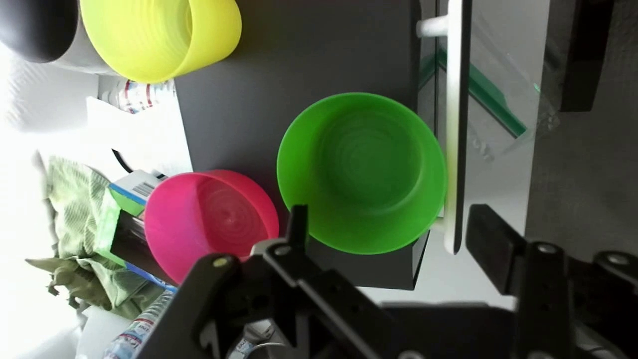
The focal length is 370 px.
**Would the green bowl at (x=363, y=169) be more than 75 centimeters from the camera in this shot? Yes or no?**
no

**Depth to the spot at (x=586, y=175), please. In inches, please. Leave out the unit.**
45.2

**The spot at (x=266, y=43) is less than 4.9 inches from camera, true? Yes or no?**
no

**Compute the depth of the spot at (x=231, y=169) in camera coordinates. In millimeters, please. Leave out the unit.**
333

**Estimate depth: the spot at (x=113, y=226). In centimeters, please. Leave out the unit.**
54.5

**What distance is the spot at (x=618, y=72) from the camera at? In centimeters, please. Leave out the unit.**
103.4

